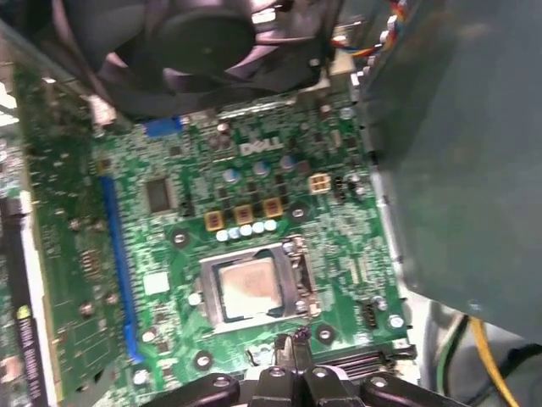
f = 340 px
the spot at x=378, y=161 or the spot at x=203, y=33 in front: The spot at x=203, y=33.
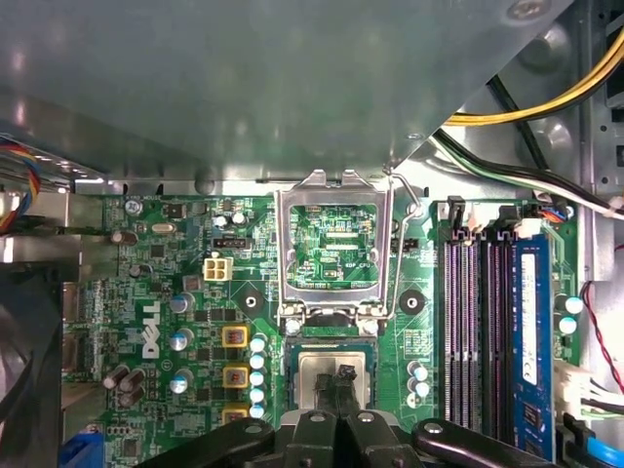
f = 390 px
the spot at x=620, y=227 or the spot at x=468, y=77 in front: The spot at x=468, y=77.
